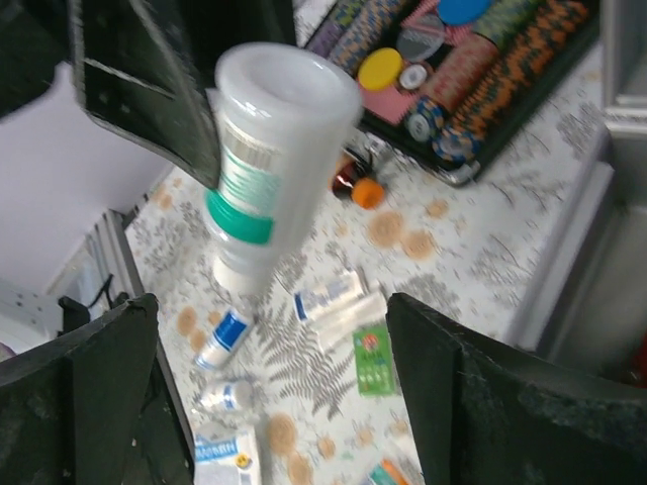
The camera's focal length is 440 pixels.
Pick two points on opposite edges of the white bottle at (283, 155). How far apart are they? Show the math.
Physical size ≈ 7.8 cm
Edges: (274, 266), (292, 46)
Apparent size = √((292 - 274)² + (266 - 46)²) = 221 px
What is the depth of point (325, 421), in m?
0.425
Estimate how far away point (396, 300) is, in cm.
13.9
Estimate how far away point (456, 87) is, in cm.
39.8
